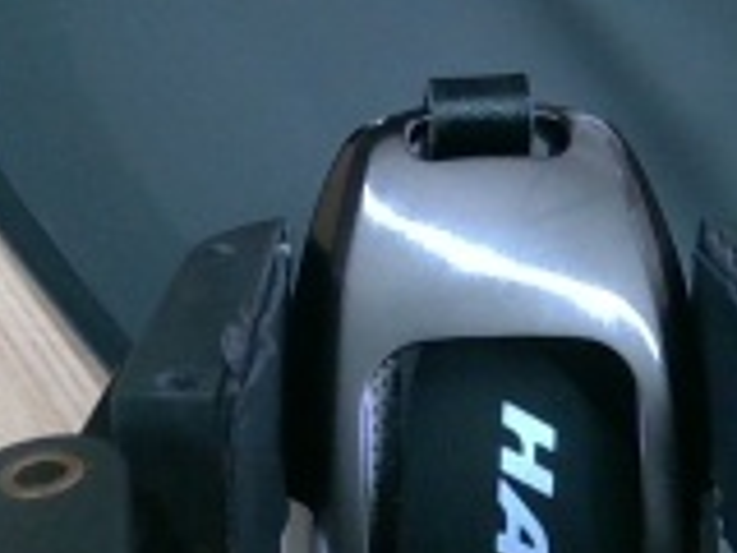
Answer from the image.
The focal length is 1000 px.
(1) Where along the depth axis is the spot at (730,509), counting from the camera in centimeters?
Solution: ~8.7 centimetres
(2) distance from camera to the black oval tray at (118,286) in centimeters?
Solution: No black oval tray in this image
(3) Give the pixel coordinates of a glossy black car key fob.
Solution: (481,453)
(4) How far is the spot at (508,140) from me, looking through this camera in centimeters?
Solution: ~9.5 centimetres
